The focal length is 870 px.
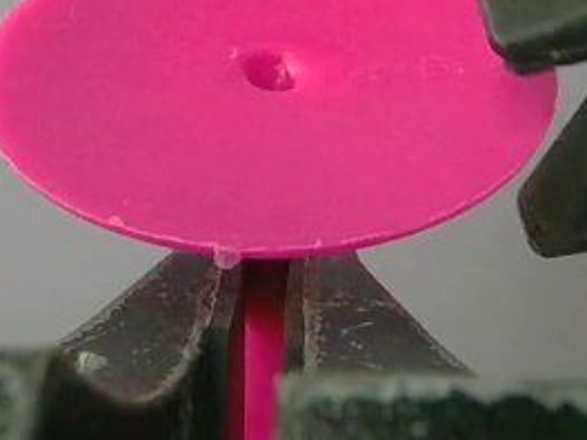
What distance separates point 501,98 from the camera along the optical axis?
0.340ft

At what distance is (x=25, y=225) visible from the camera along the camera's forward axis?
0.587 meters

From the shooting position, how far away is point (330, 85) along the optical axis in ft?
0.347

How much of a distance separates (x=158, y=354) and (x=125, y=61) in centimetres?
4.3

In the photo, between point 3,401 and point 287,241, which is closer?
point 3,401

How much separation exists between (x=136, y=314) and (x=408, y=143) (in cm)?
3.5

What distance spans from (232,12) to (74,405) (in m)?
0.086

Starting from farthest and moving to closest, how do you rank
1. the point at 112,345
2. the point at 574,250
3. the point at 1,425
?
the point at 574,250 > the point at 112,345 > the point at 1,425

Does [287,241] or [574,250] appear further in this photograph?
[574,250]

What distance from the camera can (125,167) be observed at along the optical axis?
0.095 m

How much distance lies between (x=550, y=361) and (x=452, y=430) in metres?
0.824

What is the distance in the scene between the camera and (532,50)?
9.2 centimetres

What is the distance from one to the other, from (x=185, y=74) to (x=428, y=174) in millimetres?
33

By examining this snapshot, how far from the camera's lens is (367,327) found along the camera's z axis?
8.7cm

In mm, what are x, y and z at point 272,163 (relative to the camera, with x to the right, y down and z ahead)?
(-2, -6, 96)

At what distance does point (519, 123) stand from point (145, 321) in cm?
4.8

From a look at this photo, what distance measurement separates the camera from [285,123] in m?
0.101

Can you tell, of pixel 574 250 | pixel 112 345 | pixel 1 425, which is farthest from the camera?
pixel 574 250

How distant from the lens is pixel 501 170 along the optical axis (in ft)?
0.317

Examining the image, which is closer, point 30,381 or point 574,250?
point 30,381

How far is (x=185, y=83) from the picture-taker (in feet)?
0.347

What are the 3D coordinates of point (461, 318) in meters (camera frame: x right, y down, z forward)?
(0.145, 0.084, 0.764)

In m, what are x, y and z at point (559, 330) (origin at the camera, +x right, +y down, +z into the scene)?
(0.248, 0.101, 0.821)
